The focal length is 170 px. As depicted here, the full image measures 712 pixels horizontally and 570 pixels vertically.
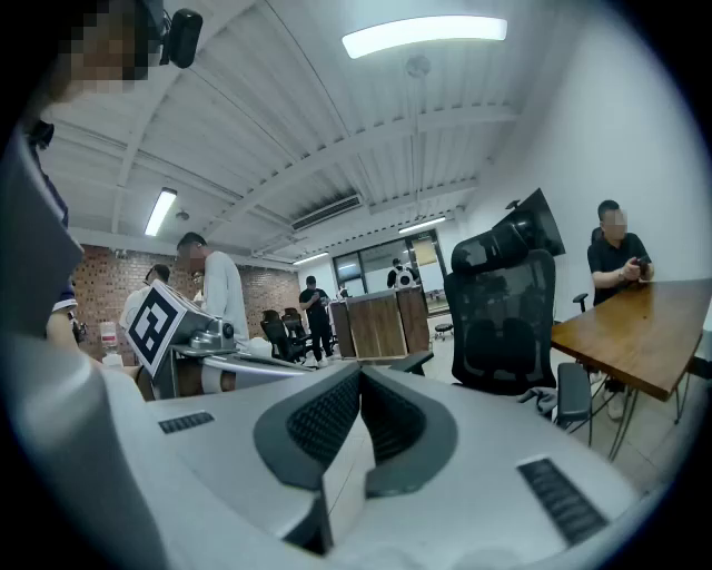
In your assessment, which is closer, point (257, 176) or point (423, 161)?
point (257, 176)

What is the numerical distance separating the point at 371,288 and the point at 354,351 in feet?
7.46

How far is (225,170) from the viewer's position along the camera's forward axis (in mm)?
1490

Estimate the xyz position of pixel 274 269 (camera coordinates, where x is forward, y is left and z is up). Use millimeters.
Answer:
(4557, 2425, 425)

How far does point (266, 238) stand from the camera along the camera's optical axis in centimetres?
343.9

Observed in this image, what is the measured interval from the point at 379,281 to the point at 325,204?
2344 millimetres

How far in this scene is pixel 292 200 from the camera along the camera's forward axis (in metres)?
2.54

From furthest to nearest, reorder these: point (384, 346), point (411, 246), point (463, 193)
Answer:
point (411, 246) → point (463, 193) → point (384, 346)

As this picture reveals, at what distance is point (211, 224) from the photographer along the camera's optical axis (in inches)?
94.93

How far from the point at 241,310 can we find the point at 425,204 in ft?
13.01

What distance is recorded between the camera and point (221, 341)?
0.14 metres

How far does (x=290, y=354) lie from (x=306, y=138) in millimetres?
2687

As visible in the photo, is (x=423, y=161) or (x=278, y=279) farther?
(x=278, y=279)

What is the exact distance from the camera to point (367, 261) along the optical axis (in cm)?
439.7

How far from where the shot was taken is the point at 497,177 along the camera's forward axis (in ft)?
6.44

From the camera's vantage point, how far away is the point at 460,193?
2.88m

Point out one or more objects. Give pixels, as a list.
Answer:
- garment [545,399]

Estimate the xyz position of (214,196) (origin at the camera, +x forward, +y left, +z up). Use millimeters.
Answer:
(1829, 2093, 1286)
